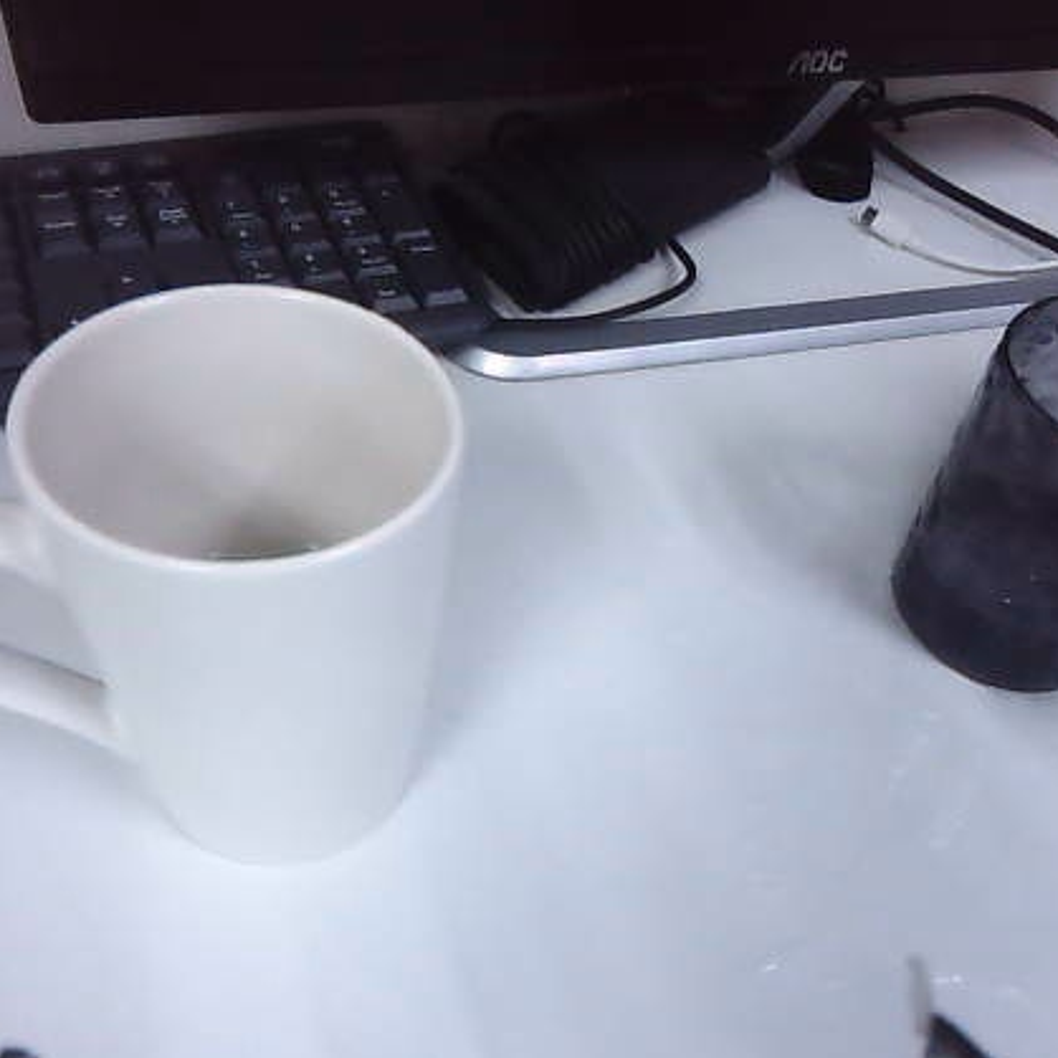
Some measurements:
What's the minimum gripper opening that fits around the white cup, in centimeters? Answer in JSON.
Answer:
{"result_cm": 10.2}
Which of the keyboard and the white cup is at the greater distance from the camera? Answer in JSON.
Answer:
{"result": "keyboard"}
